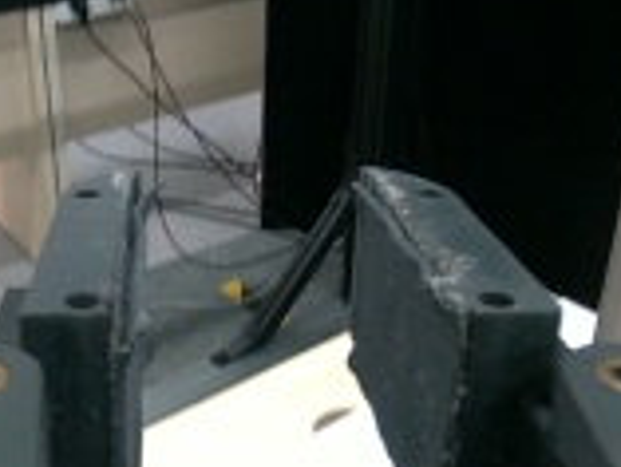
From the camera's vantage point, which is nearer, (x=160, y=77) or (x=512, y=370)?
(x=512, y=370)

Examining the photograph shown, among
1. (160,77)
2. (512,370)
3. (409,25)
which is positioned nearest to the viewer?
(512,370)

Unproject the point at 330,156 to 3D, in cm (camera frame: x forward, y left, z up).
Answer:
(170.8, -3.3, 15.3)

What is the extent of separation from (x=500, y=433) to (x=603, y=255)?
4.813 ft

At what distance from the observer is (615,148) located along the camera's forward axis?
140.1 cm

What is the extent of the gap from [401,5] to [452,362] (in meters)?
1.476

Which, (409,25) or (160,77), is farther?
(160,77)

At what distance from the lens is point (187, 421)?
0.588 meters

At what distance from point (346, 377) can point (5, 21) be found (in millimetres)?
1184

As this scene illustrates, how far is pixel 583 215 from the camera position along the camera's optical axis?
148.3cm

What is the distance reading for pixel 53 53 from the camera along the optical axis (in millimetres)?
1602

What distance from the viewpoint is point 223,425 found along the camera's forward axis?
0.588 meters

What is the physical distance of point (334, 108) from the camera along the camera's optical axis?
164.6 centimetres

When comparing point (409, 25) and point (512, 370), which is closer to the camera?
point (512, 370)

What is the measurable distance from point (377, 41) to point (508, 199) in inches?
14.27

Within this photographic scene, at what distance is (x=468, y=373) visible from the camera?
0.080 metres

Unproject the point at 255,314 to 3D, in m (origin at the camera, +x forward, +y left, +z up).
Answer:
(1.668, 0.112, -0.154)

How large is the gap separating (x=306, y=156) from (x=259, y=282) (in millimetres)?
317

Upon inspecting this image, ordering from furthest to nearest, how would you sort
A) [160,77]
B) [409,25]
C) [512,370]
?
[160,77] → [409,25] → [512,370]

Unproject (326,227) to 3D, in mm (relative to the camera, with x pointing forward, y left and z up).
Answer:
(1663, -24, 13)

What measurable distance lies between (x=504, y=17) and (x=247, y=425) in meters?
1.061

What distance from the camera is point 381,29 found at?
4.942 ft

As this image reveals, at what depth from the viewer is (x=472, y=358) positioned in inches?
3.13
